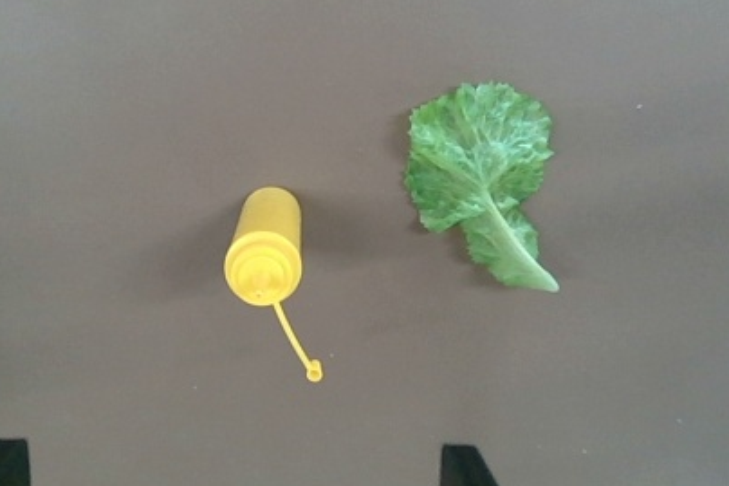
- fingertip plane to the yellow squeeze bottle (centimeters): 25.3
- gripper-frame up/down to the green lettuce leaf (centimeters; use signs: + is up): +6.0
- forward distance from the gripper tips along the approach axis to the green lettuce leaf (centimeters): 37.1
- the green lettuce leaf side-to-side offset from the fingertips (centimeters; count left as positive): -16.1
